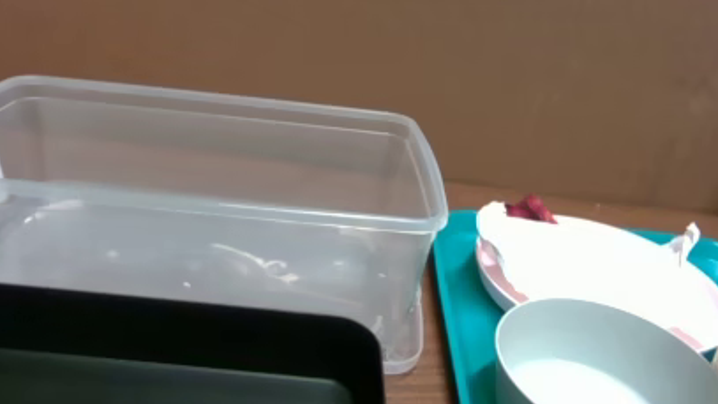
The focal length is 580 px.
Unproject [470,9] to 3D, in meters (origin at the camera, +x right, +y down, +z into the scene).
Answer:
(0.104, -0.180, 0.558)

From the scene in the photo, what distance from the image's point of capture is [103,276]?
0.313 metres

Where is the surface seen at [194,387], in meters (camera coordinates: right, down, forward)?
(-0.092, 0.104, 0.312)

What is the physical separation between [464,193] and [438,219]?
0.310 m

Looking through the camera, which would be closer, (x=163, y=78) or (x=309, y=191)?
(x=309, y=191)

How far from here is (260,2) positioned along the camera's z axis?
22.23 inches

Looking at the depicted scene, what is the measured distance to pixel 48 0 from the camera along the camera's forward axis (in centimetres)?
58.3

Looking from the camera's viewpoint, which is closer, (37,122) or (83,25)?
(37,122)

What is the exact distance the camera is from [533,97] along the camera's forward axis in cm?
59.3

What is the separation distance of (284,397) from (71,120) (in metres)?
0.288

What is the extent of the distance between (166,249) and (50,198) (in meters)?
0.063

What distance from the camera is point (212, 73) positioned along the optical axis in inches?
23.59

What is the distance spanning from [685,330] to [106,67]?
1.930 feet

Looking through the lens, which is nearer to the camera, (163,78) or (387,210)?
(387,210)

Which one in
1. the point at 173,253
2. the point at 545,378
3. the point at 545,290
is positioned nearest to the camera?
the point at 173,253

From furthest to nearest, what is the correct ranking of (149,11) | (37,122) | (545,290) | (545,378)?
(149,11), (37,122), (545,290), (545,378)

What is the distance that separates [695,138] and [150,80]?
1.878ft

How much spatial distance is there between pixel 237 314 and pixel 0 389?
0.433 feet

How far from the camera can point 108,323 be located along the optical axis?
316 mm

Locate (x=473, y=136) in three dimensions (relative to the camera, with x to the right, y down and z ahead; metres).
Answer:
(0.119, -0.067, 0.614)

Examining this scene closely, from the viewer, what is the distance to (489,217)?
418mm

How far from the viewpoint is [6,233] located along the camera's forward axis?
11.77 inches

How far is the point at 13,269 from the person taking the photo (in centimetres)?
31.0
